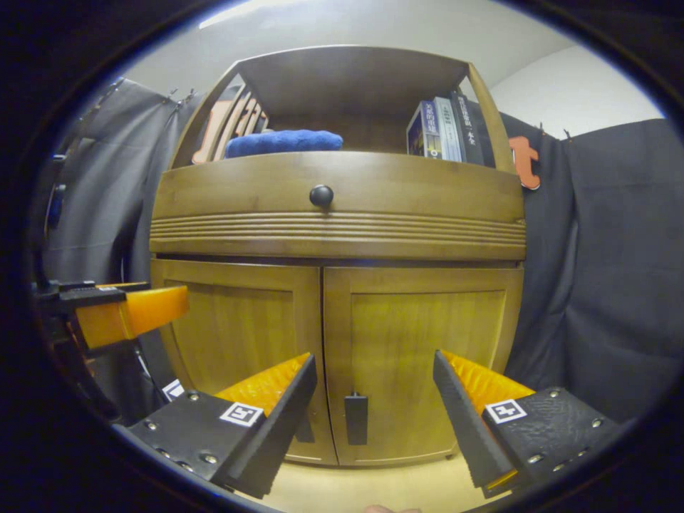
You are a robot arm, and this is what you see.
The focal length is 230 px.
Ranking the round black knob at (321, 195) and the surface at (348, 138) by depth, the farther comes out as the surface at (348, 138).
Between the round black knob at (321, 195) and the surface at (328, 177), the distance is 36 mm.
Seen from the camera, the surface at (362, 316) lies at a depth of 252 mm.
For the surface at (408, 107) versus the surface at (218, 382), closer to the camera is the surface at (218, 382).
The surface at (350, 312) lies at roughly 251 mm from the camera.
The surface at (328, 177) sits 247 mm from the camera.
